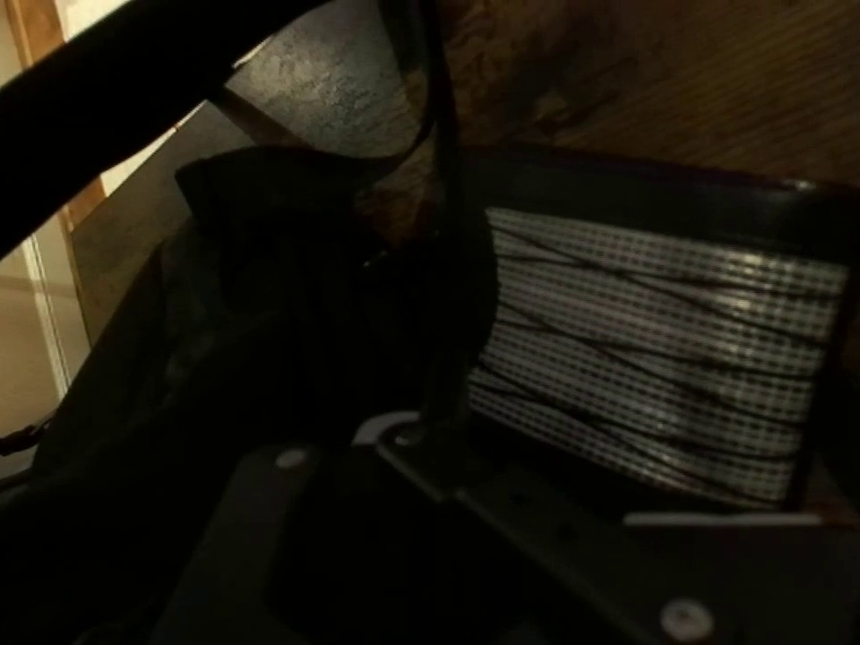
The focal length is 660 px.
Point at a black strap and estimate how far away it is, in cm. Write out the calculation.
Pixel: (111, 107)
Opposite edges: (58, 48), (138, 150)
Size in the image = √((138 - 58)² + (150 - 48)²) = 130 px
Real size ≈ 4.6 cm
Depth = focal length × real size / size in the image = 660 × 4.6 / 130 = 23.4 cm
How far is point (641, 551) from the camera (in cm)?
7.9
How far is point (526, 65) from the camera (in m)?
0.202
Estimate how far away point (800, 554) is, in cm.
9.0
